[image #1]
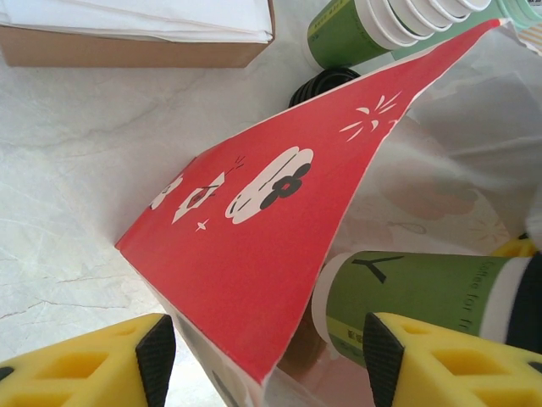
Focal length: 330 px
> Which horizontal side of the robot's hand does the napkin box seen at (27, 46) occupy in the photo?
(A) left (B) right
(A) left
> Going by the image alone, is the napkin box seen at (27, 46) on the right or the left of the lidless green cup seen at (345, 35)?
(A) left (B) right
(A) left
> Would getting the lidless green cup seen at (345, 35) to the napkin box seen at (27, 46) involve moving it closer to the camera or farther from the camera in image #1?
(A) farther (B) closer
(B) closer
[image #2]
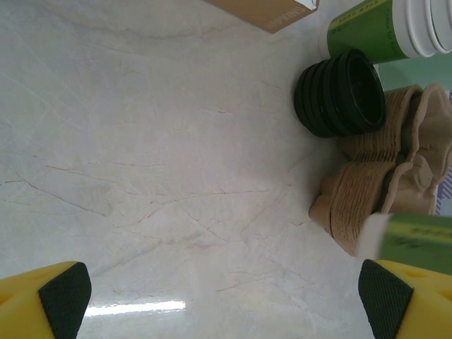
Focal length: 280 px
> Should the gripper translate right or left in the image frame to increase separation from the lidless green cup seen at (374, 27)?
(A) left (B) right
(A) left
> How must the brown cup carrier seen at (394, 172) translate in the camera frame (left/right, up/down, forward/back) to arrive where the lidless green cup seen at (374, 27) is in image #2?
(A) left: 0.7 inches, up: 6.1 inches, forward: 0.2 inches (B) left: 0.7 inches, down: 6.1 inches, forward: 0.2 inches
(A) left: 0.7 inches, up: 6.1 inches, forward: 0.2 inches
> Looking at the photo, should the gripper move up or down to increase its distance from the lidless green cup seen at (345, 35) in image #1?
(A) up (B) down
(B) down
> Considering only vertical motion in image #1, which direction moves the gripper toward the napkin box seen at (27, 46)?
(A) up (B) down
(A) up
